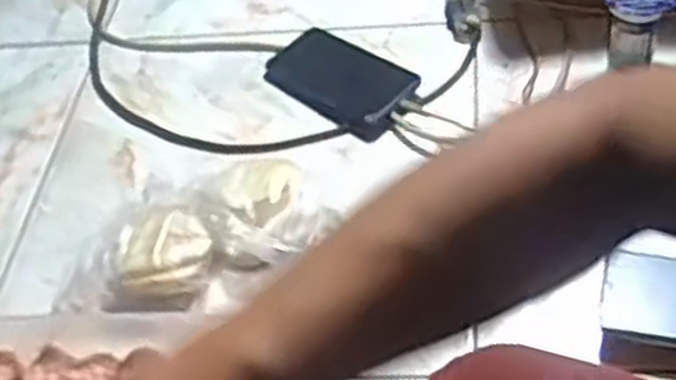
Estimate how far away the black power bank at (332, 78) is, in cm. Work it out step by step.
Edge pixels: (278, 50), (402, 112)
True size ≈ 13.2 cm
Apparent size = √((402 − 278)² + (112 − 50)²) = 139 px
Focal length ≈ 1010 px
Distance = focal length × true size / apparent size = 1010 × 13.2 / 139 = 95.9 cm
